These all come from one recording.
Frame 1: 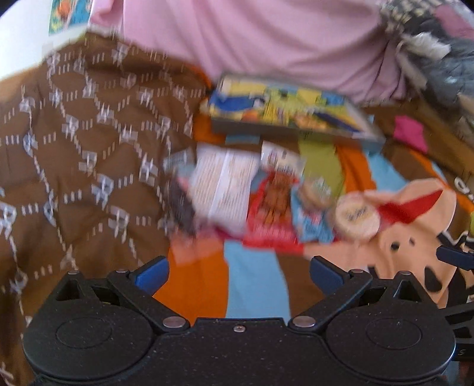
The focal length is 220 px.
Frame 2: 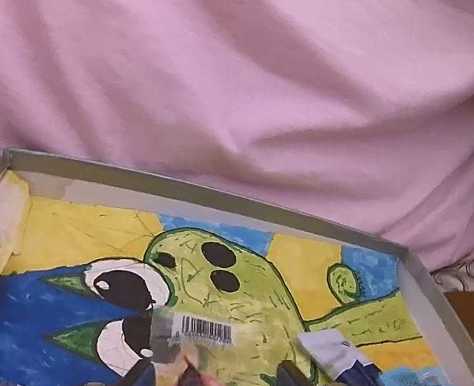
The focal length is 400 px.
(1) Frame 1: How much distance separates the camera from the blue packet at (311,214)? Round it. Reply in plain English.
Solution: Looks like 12 inches.
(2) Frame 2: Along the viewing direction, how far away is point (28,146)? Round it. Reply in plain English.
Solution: Roughly 9 inches from the viewpoint.
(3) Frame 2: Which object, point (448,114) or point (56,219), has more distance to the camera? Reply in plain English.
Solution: Looks like point (448,114).
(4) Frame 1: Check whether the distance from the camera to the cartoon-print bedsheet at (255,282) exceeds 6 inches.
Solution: Yes
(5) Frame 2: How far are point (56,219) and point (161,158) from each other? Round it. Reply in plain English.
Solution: Close to 3 inches.
